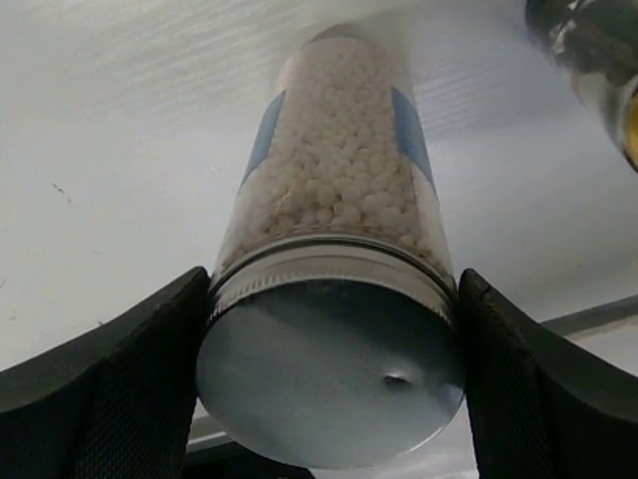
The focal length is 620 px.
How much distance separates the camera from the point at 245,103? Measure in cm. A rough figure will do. About 27 cm.
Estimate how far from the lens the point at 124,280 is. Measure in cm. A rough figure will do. About 33 cm.
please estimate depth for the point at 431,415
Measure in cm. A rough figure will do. About 13 cm.
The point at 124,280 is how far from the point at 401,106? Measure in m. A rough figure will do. About 0.20 m.
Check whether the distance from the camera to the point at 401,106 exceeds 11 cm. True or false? True.
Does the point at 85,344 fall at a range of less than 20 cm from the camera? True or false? True.
